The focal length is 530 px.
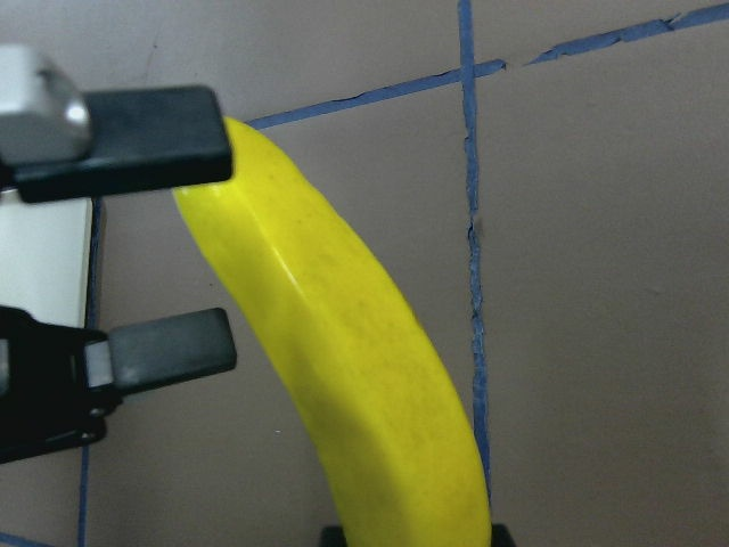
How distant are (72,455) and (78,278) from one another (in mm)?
180

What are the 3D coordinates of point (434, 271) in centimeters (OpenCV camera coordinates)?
(4.9, 0.0, 37.8)

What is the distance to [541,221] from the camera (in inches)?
13.70

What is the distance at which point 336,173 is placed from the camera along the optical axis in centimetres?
42.4

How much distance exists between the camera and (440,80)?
15.41 inches

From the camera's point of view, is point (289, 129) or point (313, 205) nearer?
point (313, 205)

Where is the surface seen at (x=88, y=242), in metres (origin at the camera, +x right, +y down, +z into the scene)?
(-0.289, -0.031, 0.548)

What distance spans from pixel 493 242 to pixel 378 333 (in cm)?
25.3

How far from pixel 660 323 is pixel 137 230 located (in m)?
0.458

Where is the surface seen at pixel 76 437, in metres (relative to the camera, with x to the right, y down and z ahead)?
(-0.096, 0.055, 0.174)

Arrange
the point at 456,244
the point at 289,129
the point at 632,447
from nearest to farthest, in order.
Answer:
the point at 632,447, the point at 456,244, the point at 289,129

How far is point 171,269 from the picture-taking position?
0.496 metres

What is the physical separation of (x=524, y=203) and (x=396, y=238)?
0.311ft

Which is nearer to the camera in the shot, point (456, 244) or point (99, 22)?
point (456, 244)

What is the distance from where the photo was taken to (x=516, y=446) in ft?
1.117

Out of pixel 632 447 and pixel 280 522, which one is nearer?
pixel 632 447

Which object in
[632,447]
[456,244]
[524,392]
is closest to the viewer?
[632,447]

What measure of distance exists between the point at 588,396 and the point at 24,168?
31.8cm

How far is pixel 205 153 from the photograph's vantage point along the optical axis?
109 millimetres

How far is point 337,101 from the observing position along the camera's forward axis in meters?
0.431

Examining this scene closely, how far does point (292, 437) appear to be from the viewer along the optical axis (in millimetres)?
418

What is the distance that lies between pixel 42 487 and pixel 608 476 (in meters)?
0.544

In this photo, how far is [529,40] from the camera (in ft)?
1.196
